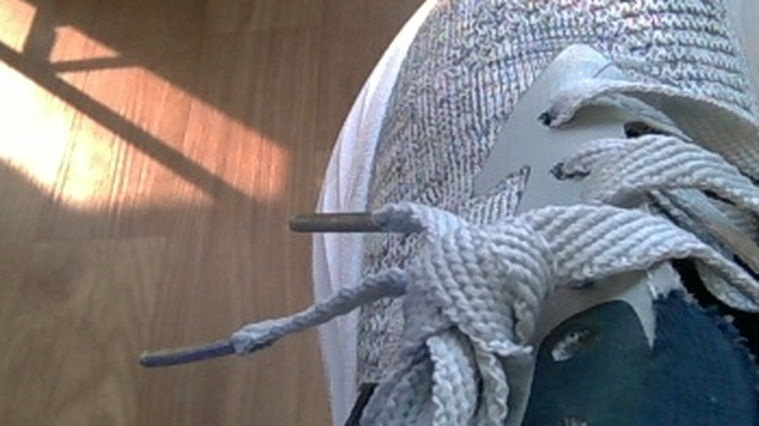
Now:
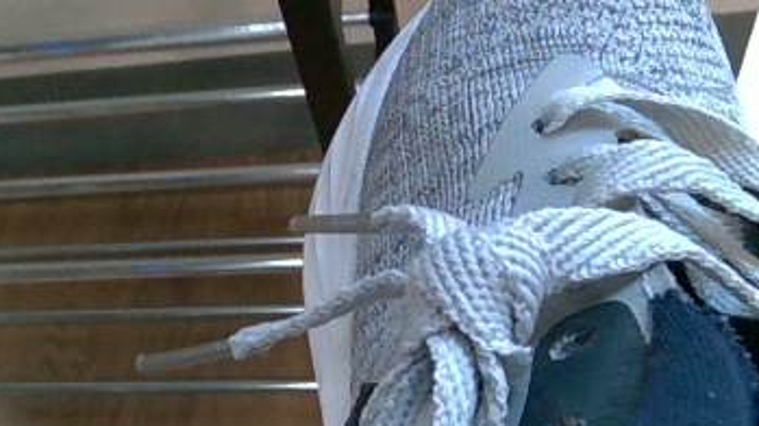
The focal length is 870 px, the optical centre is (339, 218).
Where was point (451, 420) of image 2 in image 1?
moved
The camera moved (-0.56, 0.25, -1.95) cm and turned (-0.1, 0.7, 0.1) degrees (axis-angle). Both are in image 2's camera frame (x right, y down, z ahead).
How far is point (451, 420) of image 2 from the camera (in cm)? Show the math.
Same point in image 1: it moved, so can't triangulate
Depth ≈ 7.0 cm
